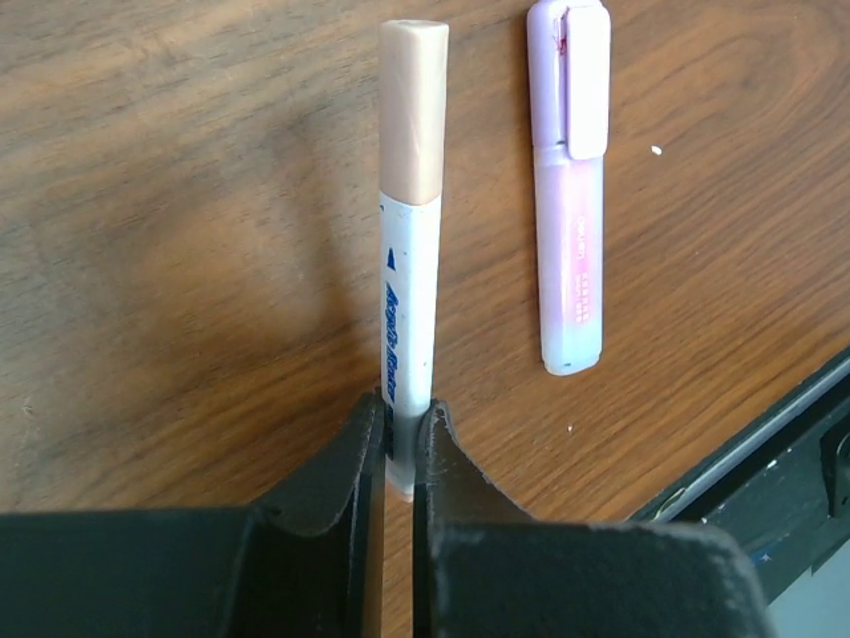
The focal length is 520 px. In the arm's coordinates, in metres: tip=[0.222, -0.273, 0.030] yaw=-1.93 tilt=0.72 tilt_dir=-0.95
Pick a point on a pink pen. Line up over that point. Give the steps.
Pink pen: at (571, 226)
Where the gripper would land: (382, 387)
Gap right in the image ≈ 0.060 m
Gap up in the image ≈ 0.049 m
Image right, in the arm's axes = (cos(yaw), sin(yaw)) = (cos(-1.93), sin(-1.93)) = (-0.352, -0.936)
Image up, in the arm's axes = (-sin(yaw), cos(yaw)) = (0.936, -0.352)
Move = gap right × image right + gap up × image up = 0.060 × (-0.352, -0.936) + 0.049 × (0.936, -0.352) = (0.025, -0.073) m
New position = tip + move = (0.222, -0.273) + (0.025, -0.073) = (0.247, -0.346) m
Distance to move = √(0.025² + (-0.073)²) = 0.077 m
Lined up before moving (within 0.02 m)? 0.077 ≥ 0.02, so no
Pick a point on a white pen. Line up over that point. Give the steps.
White pen: at (405, 294)
Where the gripper would land: (382, 387)
Gap right in the image ≈ -0.012 m (as if seen from straight overhead; perspective puts the point's pixel right of the landing spot)
Gap up in the image ≈ 0.039 m
Image right, in the arm's axes = (cos(yaw), sin(yaw)) = (cos(-1.93), sin(-1.93)) = (-0.352, -0.936)
Image up, in the arm's axes = (-sin(yaw), cos(yaw)) = (0.936, -0.352)
Move = gap right × image right + gap up × image up = -0.012 × (-0.352, -0.936) + 0.039 × (0.936, -0.352) = (0.041, -0.002) m
New position = tip + move = (0.222, -0.273) + (0.041, -0.002) = (0.263, -0.275) m
Distance to move = √(0.041² + (-0.002)²) = 0.041 m
Lined up before moving (within 0.02 m)? 0.041 ≥ 0.02, so no
